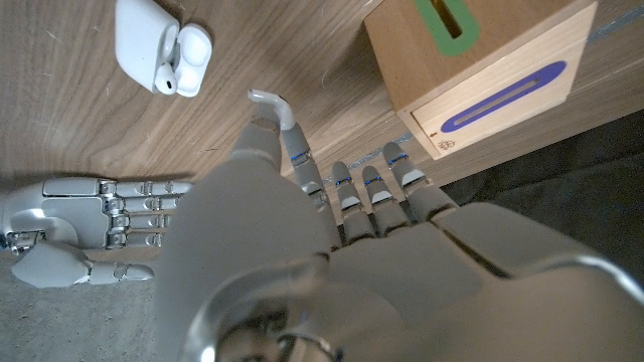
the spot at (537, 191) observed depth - 44.4 centimetres
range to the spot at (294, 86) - 22.3 centimetres
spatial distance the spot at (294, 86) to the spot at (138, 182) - 24.2 centimetres
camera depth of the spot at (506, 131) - 36.3 centimetres
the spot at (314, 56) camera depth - 19.9 centimetres
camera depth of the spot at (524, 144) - 41.2 centimetres
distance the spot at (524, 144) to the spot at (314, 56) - 44.1 centimetres
